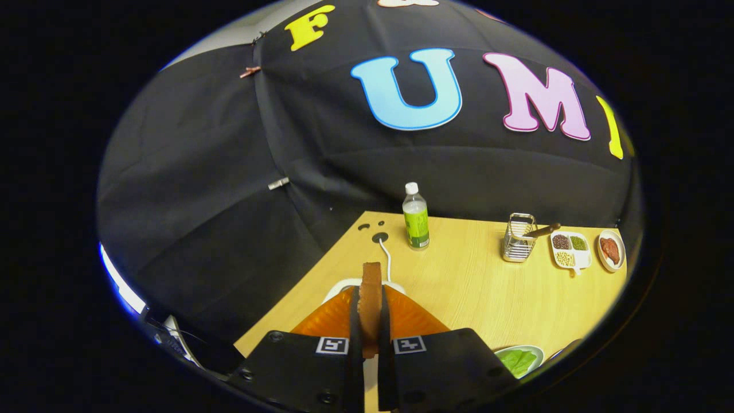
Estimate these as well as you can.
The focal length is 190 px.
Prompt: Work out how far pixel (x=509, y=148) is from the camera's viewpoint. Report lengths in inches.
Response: Roughly 15.8 in

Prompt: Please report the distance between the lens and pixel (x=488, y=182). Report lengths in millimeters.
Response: Roughly 500 mm

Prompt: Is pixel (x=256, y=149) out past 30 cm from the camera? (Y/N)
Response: Y

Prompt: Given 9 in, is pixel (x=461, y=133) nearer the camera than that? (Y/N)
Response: N

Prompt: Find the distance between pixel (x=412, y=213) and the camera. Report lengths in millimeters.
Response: Roughly 464 mm

